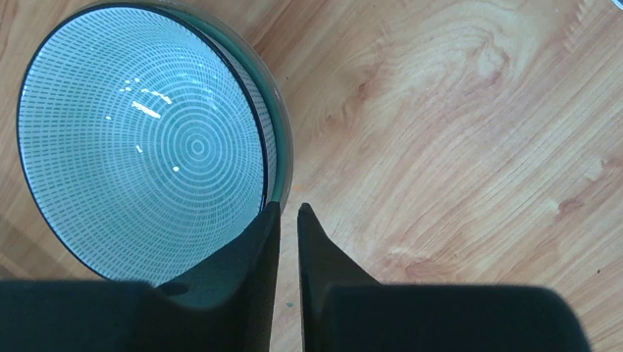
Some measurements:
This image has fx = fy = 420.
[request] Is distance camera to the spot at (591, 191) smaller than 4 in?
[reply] no
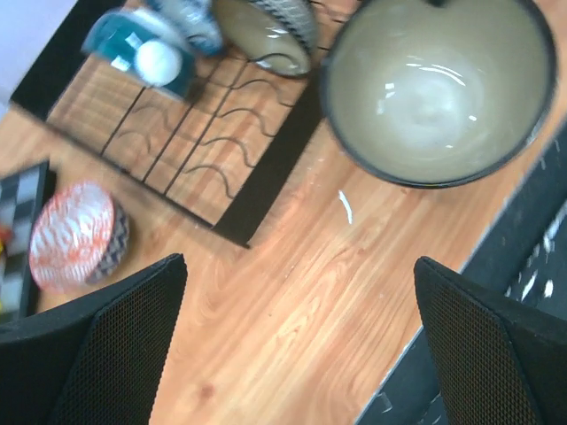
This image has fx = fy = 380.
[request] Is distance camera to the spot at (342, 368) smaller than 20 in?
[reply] yes
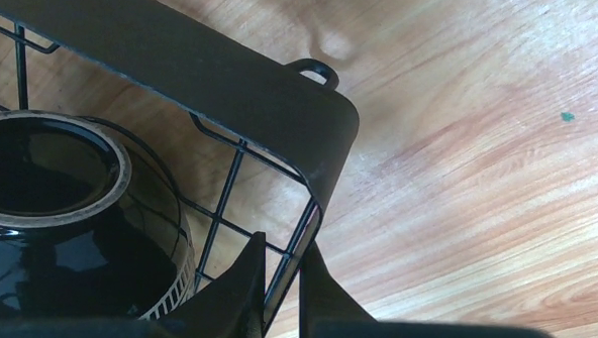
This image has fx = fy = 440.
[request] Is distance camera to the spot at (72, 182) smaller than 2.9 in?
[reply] no
